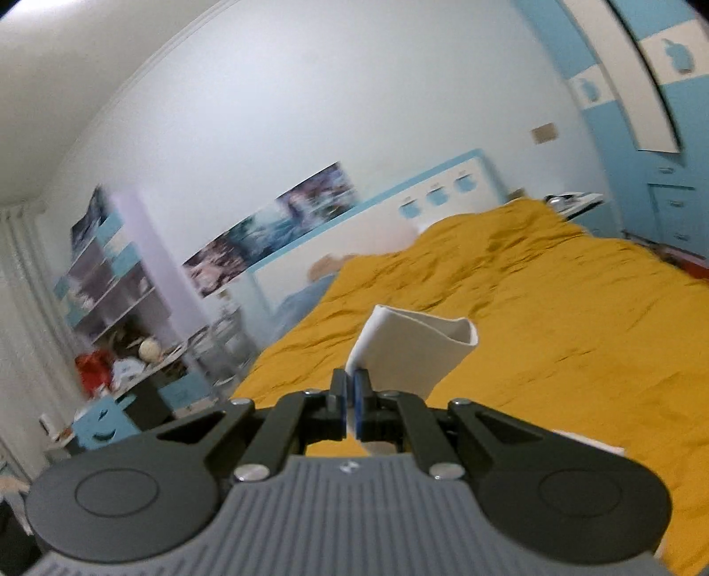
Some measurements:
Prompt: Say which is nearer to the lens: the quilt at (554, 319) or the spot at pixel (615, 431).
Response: The spot at pixel (615, 431) is nearer.

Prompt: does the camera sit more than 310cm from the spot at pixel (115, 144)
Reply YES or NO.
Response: NO

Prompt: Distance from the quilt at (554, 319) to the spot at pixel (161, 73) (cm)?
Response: Close to 271.6cm.

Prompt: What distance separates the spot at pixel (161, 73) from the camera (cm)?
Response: The camera is 169.9cm from the spot at pixel (161, 73).

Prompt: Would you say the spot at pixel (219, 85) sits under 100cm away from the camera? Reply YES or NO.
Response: NO

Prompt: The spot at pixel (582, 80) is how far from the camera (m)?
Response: About 1.227m.

